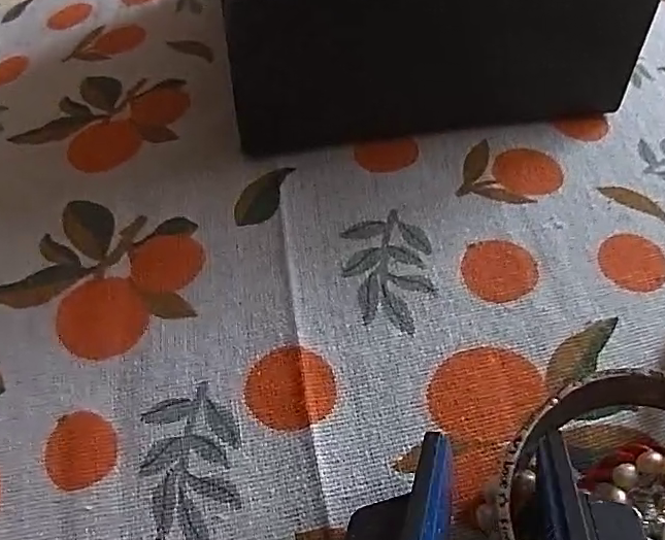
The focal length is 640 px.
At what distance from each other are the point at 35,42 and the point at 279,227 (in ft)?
0.531

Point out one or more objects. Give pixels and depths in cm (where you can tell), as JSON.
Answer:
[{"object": "brown bangle", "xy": [631, 408]}, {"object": "black box", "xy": [430, 6], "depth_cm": 15.3}]

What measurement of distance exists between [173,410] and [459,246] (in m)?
0.084

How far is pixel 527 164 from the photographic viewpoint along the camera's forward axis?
0.603 feet

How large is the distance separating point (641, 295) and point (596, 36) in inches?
3.11

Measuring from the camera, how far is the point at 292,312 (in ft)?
0.507

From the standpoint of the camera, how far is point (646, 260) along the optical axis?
160mm

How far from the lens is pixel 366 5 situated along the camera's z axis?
0.496 feet

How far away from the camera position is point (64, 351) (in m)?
0.151

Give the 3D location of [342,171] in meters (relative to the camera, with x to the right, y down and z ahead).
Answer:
(0.003, -0.028, 0.183)

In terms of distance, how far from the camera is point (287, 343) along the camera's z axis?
0.490ft

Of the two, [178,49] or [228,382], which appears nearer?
[228,382]

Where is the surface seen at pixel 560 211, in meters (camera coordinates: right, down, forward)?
(0.064, -0.017, 0.172)

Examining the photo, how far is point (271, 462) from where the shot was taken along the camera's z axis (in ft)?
0.433

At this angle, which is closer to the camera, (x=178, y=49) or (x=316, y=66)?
(x=316, y=66)

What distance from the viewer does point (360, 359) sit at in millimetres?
146

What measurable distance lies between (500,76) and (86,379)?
0.461 feet
